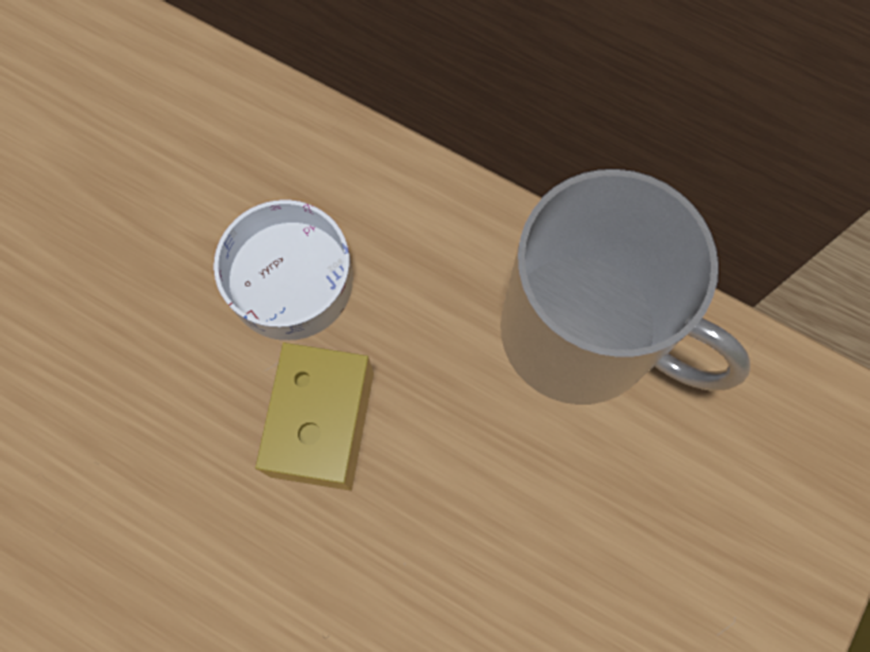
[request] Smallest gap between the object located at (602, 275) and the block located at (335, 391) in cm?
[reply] 7 cm
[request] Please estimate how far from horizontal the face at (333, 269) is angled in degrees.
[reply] 0 degrees
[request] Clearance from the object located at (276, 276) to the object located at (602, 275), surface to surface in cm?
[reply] 9 cm
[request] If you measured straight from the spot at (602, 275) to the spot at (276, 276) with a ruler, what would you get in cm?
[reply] 19 cm
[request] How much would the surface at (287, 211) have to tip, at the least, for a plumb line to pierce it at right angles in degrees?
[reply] 89 degrees
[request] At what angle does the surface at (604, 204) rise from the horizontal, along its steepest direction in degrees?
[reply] 90 degrees
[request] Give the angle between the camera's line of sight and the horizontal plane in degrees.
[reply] 74 degrees
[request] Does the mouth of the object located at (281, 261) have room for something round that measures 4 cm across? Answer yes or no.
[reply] Yes
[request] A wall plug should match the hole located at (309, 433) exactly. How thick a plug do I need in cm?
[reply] 1 cm
